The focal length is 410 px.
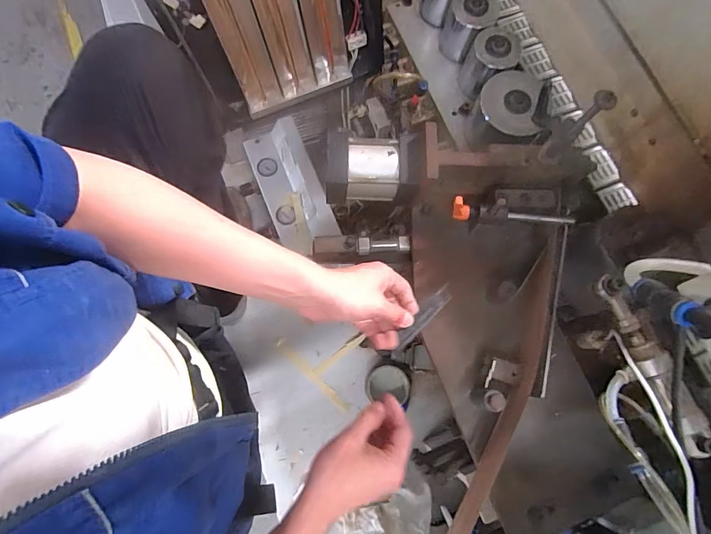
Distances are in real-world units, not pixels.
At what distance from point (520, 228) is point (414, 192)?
0.513 ft

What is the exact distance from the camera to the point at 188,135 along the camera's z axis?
48.6 centimetres

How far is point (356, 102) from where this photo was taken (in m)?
0.74

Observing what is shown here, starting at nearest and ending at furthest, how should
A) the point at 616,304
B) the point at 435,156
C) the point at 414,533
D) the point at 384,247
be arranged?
the point at 616,304 < the point at 435,156 < the point at 384,247 < the point at 414,533

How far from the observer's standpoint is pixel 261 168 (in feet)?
2.75

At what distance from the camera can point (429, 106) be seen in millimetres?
645

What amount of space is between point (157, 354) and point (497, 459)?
15.27 inches

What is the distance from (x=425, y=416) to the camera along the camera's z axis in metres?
0.82

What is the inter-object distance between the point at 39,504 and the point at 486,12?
2.295 ft

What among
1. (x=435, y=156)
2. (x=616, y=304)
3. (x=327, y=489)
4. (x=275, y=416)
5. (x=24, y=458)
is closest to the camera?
(x=24, y=458)

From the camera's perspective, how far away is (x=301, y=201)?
2.673 ft

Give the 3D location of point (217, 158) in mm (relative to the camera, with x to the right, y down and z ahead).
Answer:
(-178, -140, 522)

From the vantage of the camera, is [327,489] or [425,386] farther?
[425,386]

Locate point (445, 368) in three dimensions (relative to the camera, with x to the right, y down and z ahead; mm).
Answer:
(116, 131, 537)

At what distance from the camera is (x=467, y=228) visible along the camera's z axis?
58.8cm

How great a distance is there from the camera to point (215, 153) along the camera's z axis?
518 millimetres

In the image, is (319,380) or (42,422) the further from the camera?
(319,380)

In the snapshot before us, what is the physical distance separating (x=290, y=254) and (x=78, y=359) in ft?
0.72

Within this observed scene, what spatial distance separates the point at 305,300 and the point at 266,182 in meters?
0.49

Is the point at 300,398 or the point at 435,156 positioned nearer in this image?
the point at 435,156

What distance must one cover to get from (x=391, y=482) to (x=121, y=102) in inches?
19.06

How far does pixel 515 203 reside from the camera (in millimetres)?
545

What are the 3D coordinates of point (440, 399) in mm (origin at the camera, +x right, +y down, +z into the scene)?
(168, 264, 825)
